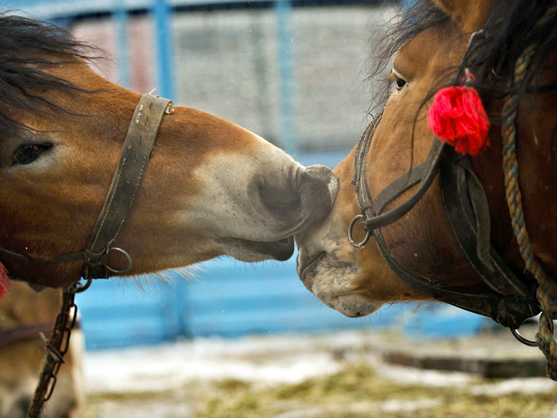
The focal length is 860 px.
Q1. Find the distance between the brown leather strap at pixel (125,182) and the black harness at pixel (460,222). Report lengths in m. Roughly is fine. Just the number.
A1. 0.5

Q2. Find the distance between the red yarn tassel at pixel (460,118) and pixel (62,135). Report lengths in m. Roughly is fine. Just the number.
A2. 0.6

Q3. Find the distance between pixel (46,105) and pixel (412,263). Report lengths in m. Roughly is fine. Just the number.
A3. 0.6

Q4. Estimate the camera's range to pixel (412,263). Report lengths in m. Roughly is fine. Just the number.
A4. 1.1

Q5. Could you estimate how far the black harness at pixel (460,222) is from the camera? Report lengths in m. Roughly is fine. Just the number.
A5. 1.1

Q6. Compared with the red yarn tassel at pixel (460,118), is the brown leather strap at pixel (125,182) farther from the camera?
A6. Yes

